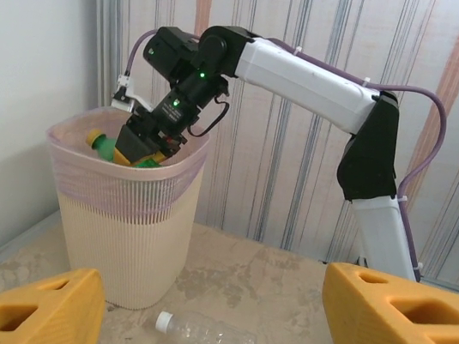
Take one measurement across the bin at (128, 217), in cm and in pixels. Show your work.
Real size ≈ 23.8 cm
Edges: (58, 196), (192, 222)
Apparent size = √((192 - 58)² + (222 - 196)²) = 136 px
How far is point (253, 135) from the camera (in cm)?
81.7
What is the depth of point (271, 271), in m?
0.738
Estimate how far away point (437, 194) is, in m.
0.710
